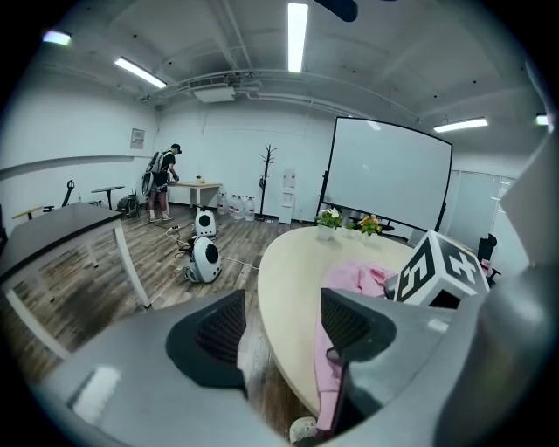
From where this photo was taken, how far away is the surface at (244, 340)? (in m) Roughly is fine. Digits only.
0.7
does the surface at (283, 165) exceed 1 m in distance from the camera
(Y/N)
Y
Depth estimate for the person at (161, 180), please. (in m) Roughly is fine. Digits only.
1.9
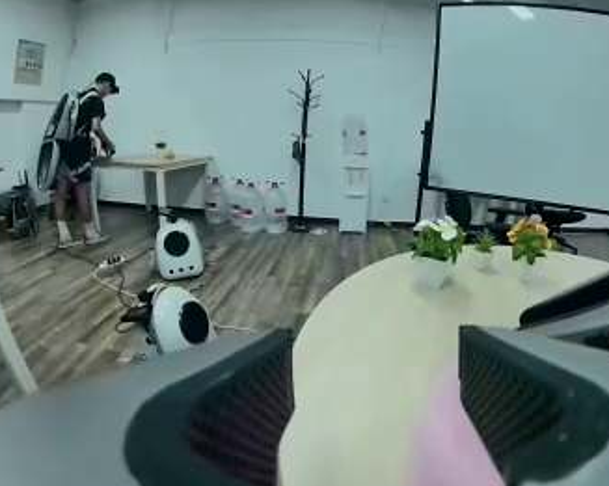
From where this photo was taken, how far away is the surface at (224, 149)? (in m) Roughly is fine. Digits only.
3.2
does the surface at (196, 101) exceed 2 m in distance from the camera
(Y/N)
Y
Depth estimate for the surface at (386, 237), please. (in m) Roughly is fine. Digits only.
2.9
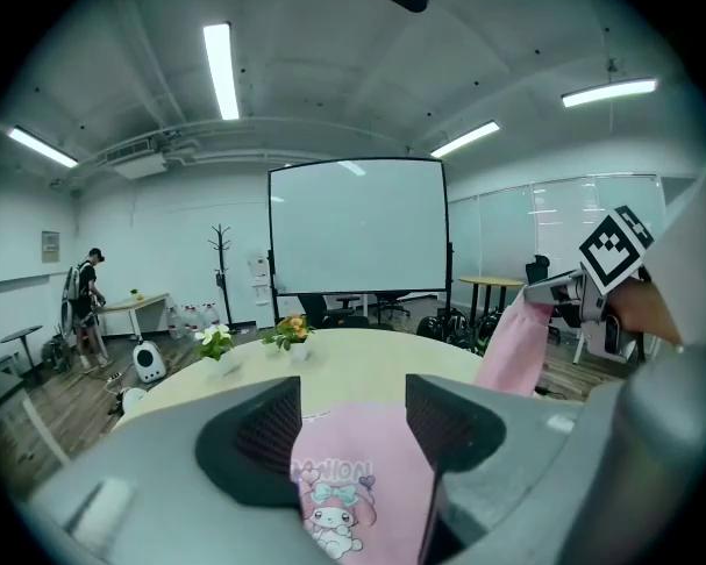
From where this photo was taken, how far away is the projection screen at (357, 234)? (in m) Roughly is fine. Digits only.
1.1
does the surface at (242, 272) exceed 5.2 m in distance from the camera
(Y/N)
N
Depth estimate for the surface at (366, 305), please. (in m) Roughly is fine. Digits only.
3.1
